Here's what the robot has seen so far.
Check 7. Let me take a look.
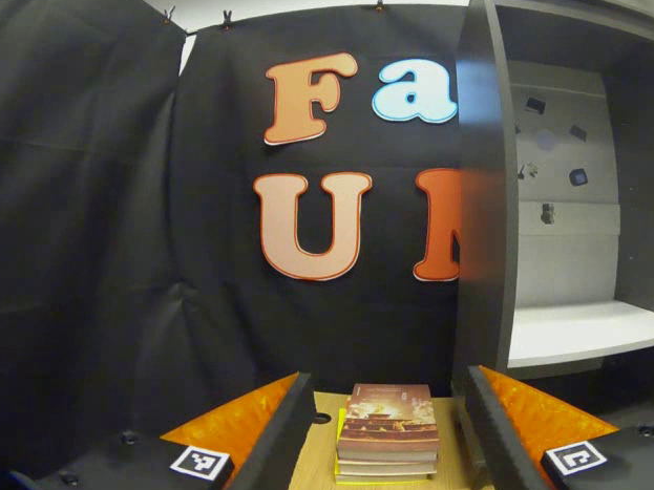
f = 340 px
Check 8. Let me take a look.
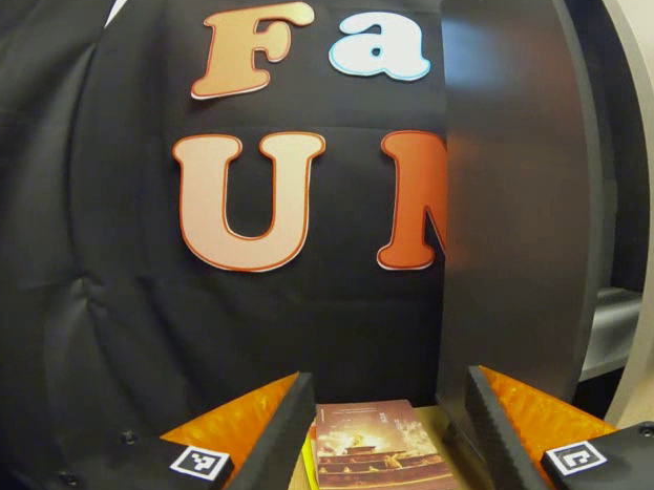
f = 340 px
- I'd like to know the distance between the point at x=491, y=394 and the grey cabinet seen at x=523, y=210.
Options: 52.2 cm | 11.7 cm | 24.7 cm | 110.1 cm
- 24.7 cm
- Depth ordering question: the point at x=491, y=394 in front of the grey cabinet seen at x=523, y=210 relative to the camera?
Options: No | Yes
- Yes
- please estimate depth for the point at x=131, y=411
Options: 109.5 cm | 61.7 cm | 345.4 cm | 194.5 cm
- 61.7 cm
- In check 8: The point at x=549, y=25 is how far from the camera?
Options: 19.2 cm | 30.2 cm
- 19.2 cm
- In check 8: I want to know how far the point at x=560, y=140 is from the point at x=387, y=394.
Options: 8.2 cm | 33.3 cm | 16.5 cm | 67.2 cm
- 67.2 cm
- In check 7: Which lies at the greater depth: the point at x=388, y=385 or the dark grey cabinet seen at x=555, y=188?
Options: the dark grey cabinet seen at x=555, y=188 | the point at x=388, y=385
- the point at x=388, y=385
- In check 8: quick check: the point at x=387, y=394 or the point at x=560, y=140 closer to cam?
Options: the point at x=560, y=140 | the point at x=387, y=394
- the point at x=560, y=140
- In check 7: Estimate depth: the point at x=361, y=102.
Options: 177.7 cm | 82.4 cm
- 82.4 cm
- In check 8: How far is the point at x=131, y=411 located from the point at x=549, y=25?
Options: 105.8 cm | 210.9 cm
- 105.8 cm
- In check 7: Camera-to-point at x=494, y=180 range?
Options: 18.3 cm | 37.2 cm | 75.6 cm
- 37.2 cm
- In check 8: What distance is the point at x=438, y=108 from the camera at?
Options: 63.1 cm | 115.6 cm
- 63.1 cm
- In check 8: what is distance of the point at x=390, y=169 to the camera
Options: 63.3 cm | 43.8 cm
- 63.3 cm
